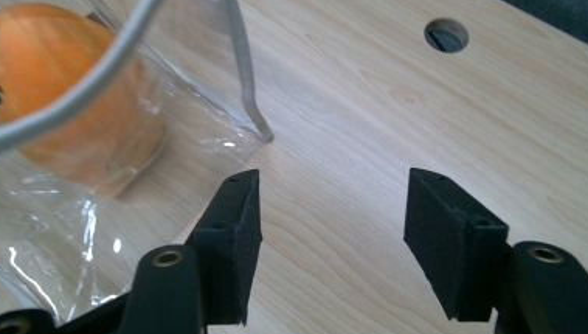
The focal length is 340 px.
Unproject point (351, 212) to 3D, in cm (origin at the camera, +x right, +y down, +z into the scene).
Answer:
(5.3, 4.1, 30.6)

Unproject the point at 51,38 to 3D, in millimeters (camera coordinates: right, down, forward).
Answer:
(-158, -84, 226)

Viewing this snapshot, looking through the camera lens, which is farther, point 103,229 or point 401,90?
point 401,90

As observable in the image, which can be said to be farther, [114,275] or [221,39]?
[221,39]

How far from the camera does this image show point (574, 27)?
3.880ft

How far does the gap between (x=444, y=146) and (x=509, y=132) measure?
0.231 ft

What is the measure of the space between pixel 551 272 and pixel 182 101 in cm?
34.5

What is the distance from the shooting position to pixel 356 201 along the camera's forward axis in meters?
0.31

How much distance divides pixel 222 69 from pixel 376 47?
17.0 cm

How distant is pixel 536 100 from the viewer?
343 millimetres

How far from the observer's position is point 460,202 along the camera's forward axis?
0.258ft

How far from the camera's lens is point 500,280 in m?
0.07

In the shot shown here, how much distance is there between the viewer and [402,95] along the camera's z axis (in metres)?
0.35

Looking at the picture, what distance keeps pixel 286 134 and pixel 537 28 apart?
1.035 ft

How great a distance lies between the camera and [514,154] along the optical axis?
32.2 cm

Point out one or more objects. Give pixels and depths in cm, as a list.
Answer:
- toy [62, 84]: 22.4 cm

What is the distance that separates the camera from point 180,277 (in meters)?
0.06

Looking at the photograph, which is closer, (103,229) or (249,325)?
(249,325)
